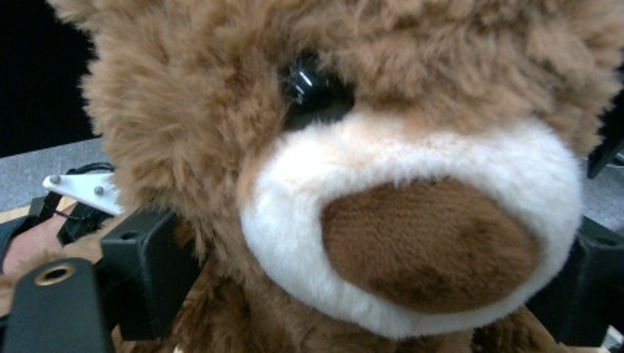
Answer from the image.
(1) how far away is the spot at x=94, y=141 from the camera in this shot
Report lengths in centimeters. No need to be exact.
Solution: 141 centimetres
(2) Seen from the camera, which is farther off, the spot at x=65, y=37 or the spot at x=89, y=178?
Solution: the spot at x=65, y=37
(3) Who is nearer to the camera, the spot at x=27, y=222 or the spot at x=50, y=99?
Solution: the spot at x=27, y=222
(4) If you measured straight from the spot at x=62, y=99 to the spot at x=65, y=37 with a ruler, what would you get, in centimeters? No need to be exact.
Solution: 22 centimetres
